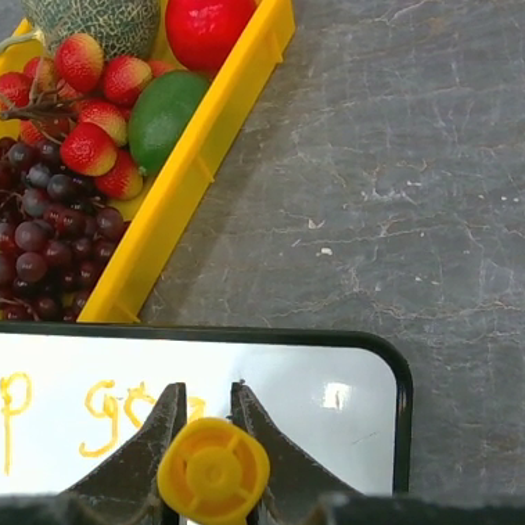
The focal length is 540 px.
Turning the picture 90 degrees anticlockwise into portrait, which half would hold the writing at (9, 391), the top or bottom?
=> bottom
Would cropping away the right half of this picture keep the writing in view?
=> yes
